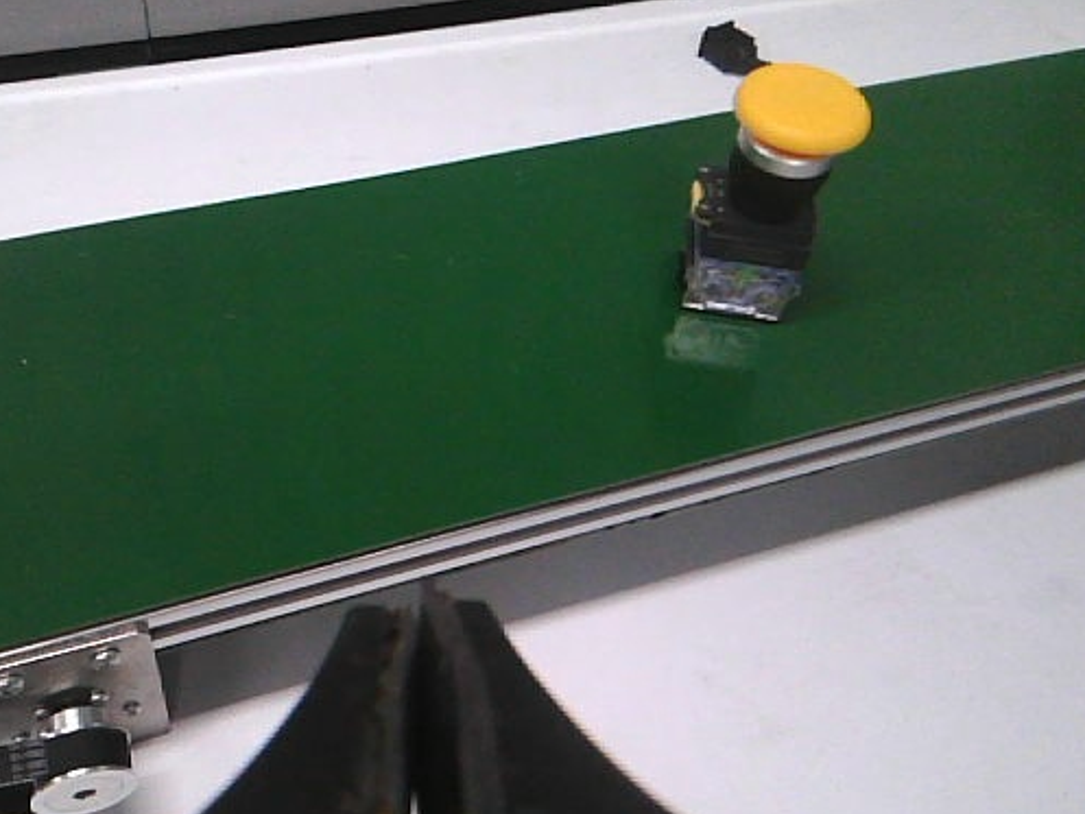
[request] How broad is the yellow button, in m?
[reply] 0.036
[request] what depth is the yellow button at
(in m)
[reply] 0.301
